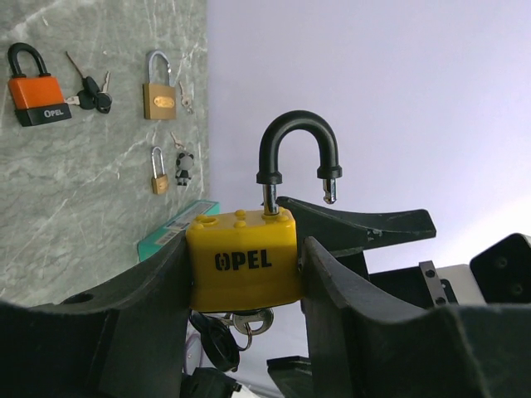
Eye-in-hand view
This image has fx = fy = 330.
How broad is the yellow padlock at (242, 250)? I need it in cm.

Best guess: 4.0 centimeters.

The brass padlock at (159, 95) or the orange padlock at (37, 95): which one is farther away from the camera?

My answer is the brass padlock.

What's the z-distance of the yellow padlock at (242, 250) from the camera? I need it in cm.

That's 12.3 centimeters.

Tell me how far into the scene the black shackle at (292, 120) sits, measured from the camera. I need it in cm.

Looks like 12.4 centimeters.

